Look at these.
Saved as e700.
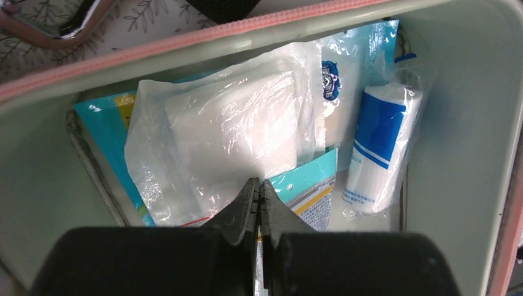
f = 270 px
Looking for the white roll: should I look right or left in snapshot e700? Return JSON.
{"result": "right"}
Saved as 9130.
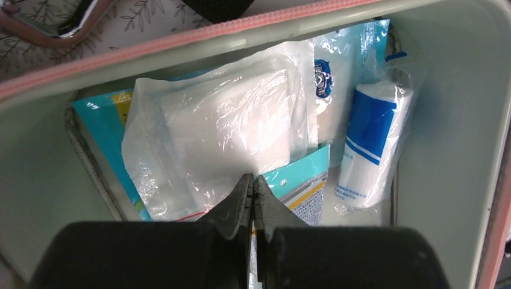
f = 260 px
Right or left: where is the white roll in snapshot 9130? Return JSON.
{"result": "right"}
